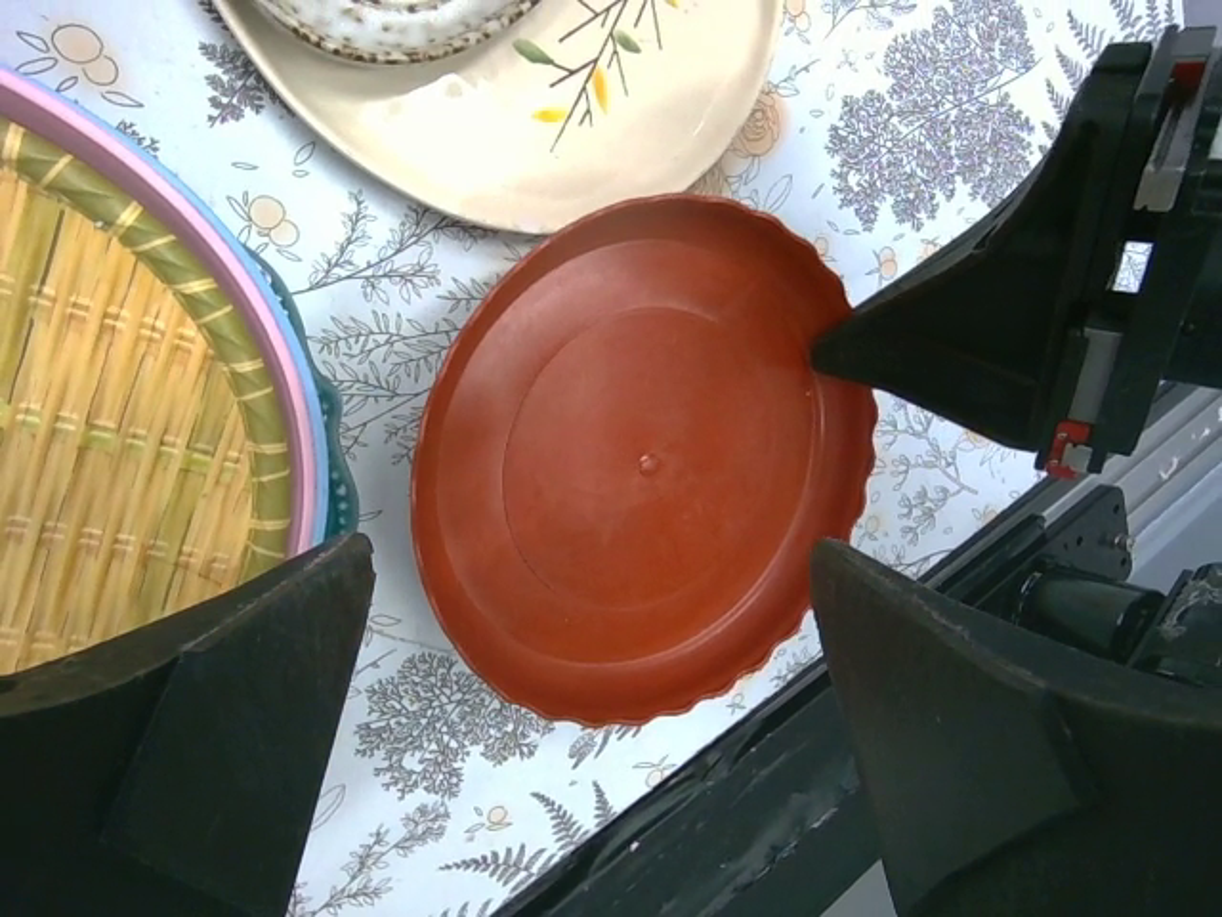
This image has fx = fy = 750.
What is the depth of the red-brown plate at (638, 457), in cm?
23.1
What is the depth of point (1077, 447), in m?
0.203
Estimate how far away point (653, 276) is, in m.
0.233
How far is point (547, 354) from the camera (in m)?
0.223
